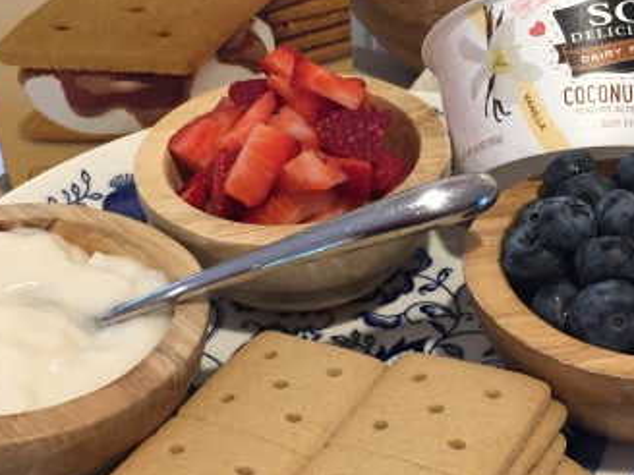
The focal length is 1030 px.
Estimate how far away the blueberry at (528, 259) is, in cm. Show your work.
Opposite edges: (512, 229), (556, 282)
Physical size ~ 1.8 cm
Size in pixels = sqrt((556 - 512)**2 + (282 - 229)**2) = 69 px
Depth = focal length * physical size / size in pixels = 1030 * 1.8 / 69 = 26.9 cm
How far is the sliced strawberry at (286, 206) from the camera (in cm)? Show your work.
Opposite edges: (251, 211), (334, 206)
Physical size ~ 2.5 cm
Size in pixels = sqrt((334 - 251)**2 + (211 - 206)**2) = 83 px
Depth = focal length * physical size / size in pixels = 1030 * 2.5 / 83 = 31.0 cm
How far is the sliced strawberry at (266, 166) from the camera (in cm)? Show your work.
Opposite edges: (282, 130), (235, 201)
Physical size ~ 2.6 cm
Size in pixels = sqrt((282 - 235)**2 + (201 - 130)**2) = 85 px
Depth = focal length * physical size / size in pixels = 1030 * 2.6 / 85 = 31.5 cm
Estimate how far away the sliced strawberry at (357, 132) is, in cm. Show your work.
Opposite edges: (316, 129), (389, 129)
Physical size ~ 2.3 cm
Size in pixels = 389 - 316 = 73 px
Depth = focal length * physical size / size in pixels = 1030 * 2.3 / 73 = 32.5 cm
